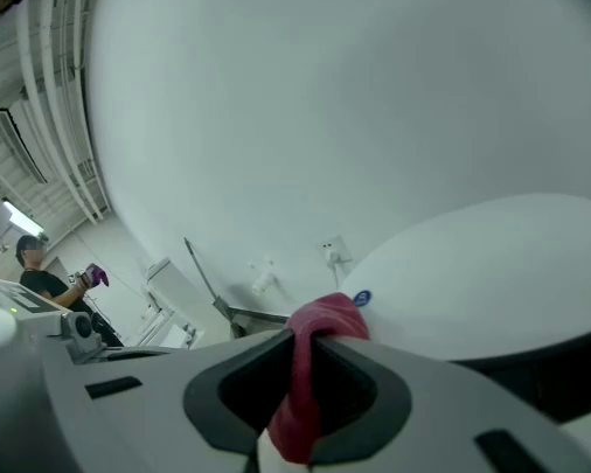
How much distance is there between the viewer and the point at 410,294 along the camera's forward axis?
128mm

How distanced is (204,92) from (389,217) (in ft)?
1.786

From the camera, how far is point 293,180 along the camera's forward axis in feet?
1.320

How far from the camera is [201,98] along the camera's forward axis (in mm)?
378

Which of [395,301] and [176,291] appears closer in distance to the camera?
[395,301]

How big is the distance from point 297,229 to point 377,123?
31.7cm

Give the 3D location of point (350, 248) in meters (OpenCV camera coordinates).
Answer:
(0.138, 0.029, 0.426)

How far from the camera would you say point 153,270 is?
560 millimetres

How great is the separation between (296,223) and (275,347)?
408mm

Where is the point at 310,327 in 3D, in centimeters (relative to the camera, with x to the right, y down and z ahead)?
(0.9, 5.5, 9.7)

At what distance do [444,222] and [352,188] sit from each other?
19.4 centimetres

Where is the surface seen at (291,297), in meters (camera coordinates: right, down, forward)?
(-0.019, 0.263, 0.734)

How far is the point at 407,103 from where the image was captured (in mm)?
208

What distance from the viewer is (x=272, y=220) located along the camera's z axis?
1.682 ft

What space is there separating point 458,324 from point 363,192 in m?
0.290

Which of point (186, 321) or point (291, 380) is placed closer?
point (291, 380)

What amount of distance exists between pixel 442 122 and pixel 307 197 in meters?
0.302

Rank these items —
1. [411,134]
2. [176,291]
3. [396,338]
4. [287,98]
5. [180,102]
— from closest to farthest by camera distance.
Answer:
[396,338], [411,134], [287,98], [180,102], [176,291]

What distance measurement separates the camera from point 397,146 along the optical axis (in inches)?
10.01

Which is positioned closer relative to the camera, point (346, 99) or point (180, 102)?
point (346, 99)

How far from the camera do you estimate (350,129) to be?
0.278 metres

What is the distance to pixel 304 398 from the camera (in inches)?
3.10

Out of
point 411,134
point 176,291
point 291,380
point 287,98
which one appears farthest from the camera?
point 176,291
